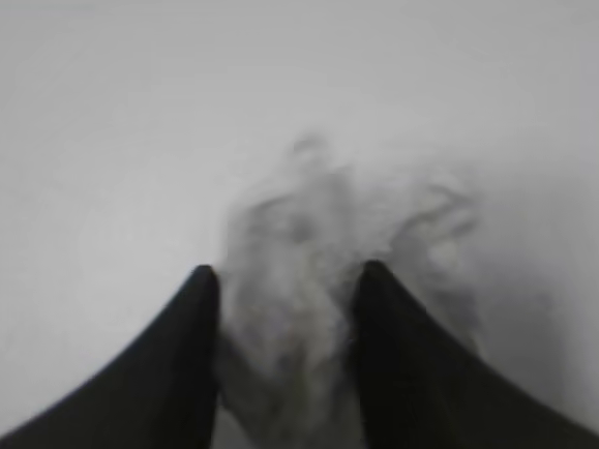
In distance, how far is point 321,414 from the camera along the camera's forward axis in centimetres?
10.7

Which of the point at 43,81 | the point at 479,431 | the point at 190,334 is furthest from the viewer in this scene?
the point at 43,81

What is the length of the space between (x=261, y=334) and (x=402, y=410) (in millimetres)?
36

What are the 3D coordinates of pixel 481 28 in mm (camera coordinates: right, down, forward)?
(45, -49, 126)

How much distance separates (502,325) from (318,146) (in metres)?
0.060

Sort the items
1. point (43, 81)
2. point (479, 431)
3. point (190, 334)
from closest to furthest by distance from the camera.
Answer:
point (479, 431)
point (190, 334)
point (43, 81)

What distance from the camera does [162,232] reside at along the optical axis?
0.118 meters

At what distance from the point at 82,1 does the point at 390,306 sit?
0.334 feet

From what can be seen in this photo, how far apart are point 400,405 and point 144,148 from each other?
7.9 cm

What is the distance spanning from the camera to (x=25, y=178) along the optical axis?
0.118m

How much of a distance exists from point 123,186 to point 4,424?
0.190ft

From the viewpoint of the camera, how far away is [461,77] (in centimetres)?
12.5

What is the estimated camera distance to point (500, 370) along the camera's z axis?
11.9 cm

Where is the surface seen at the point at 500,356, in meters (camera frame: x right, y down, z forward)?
(0.046, 0.030, 0.119)

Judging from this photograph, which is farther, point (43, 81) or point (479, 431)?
point (43, 81)

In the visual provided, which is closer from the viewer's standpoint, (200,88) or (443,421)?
(443,421)

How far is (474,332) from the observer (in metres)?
0.119

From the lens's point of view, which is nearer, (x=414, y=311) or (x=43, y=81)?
(x=414, y=311)

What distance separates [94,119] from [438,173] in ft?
0.271

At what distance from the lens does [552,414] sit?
0.068m

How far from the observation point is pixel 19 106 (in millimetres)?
119

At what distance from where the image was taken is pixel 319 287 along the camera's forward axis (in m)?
0.110

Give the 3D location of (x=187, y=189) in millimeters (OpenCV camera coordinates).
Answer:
(-26, -8, 119)
